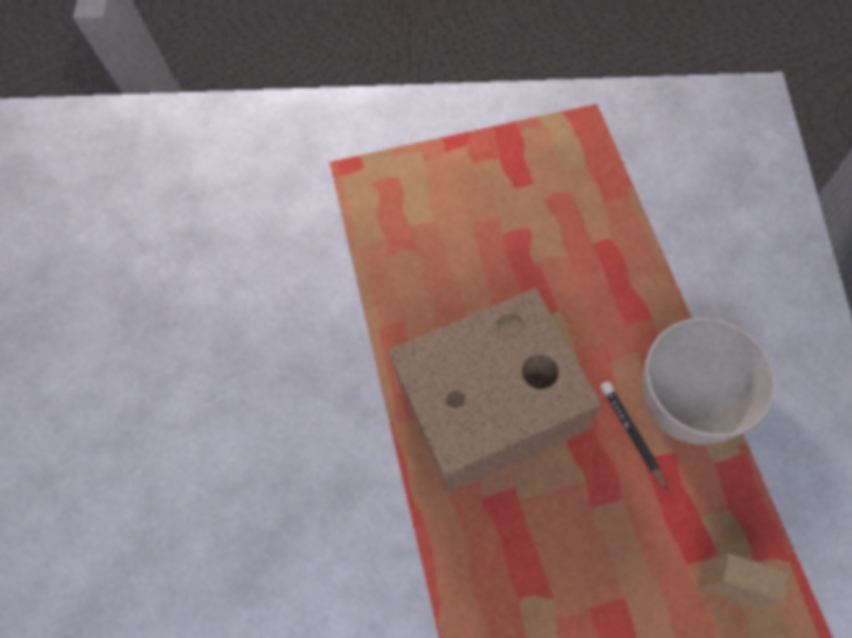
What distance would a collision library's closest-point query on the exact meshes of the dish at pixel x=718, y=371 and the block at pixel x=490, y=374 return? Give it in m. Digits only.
0.049
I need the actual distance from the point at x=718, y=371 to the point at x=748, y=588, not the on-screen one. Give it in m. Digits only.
0.207
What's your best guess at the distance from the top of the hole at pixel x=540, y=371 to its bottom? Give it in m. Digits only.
0.039
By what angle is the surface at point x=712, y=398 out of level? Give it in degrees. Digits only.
0
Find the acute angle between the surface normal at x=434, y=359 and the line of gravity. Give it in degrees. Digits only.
0
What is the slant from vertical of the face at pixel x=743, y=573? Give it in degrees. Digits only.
89
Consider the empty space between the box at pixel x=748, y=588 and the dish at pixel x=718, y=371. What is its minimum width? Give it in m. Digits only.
0.096
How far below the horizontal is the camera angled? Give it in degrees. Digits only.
63
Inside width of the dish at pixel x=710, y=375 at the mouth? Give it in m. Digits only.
0.105
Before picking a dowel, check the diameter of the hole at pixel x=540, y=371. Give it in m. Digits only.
0.031
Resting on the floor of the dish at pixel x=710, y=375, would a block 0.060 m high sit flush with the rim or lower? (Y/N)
N
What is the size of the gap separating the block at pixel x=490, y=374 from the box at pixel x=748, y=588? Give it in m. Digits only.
0.145
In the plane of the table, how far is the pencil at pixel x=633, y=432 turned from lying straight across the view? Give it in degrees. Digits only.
66
